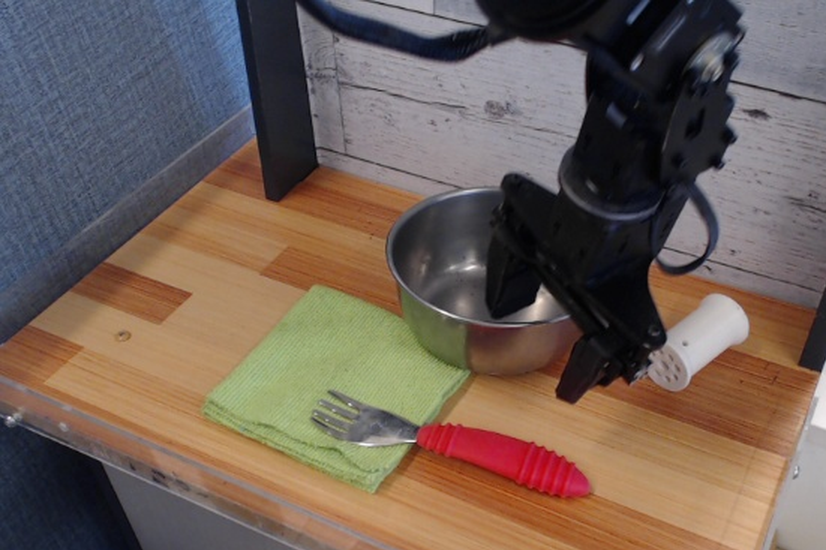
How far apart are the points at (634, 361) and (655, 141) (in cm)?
9.7
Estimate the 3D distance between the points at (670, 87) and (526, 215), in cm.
11.3
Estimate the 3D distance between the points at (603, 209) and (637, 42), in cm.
8.1
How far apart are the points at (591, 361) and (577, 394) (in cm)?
2.7
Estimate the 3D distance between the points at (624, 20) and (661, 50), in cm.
1.7
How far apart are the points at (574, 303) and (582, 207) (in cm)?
6.2
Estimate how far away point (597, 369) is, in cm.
37.5
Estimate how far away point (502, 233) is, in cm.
39.5
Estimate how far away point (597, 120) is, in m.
0.317
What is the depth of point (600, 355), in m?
0.368
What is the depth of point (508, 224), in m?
0.398
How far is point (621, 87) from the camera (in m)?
0.315
